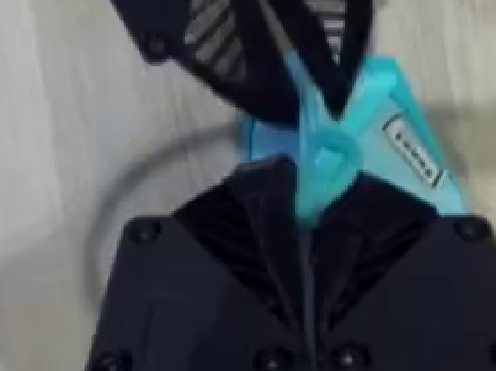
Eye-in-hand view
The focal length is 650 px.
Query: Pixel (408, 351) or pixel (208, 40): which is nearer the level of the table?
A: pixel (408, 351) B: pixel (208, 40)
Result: B
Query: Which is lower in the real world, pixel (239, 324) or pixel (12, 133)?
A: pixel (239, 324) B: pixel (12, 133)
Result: B
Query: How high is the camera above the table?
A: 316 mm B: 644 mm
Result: A
